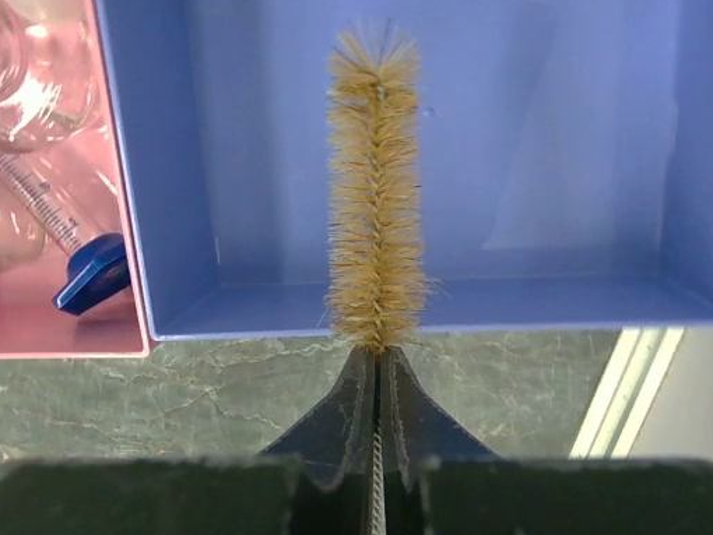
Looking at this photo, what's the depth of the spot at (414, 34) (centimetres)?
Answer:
~24.6 centimetres
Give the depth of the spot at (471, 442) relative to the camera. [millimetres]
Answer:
~83 millimetres
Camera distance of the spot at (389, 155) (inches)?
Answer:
~5.8 inches
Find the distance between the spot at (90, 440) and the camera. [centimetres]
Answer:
~32.2 centimetres
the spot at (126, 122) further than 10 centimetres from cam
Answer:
yes
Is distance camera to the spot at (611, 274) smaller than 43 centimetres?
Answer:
yes
